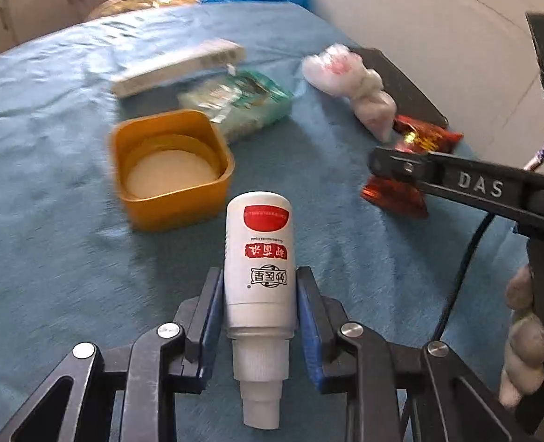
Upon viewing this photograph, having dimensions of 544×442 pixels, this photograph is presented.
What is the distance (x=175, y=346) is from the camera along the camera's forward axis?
7.5cm

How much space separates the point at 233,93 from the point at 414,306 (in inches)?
7.28

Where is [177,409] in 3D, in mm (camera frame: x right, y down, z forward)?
(-41, 86, 104)

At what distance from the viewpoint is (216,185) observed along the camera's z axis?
0.138m

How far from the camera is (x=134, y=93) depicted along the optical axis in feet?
0.687

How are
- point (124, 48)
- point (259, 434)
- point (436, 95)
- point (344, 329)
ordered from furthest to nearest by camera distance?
point (436, 95) > point (124, 48) > point (259, 434) > point (344, 329)

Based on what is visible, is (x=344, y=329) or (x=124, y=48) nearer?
(x=344, y=329)

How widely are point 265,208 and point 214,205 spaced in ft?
0.162

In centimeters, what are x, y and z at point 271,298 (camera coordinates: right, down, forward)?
(0.0, 2.8, 10.0)

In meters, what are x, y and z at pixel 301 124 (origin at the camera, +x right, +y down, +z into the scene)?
(0.024, -0.076, 0.218)

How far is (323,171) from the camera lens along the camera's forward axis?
0.639ft

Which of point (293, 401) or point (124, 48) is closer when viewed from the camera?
point (293, 401)

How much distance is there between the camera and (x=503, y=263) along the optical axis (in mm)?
176

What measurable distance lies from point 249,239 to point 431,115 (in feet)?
0.850

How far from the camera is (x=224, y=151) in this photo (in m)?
0.152

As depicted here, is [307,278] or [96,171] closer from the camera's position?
[307,278]

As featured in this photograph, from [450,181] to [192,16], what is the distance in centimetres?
40.6

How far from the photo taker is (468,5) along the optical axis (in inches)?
9.87

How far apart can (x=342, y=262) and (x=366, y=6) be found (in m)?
0.538

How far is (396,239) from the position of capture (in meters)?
0.173

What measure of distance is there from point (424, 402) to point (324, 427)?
2.83 inches

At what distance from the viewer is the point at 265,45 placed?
29.4cm

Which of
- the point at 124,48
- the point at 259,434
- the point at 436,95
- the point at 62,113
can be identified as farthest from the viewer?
the point at 436,95
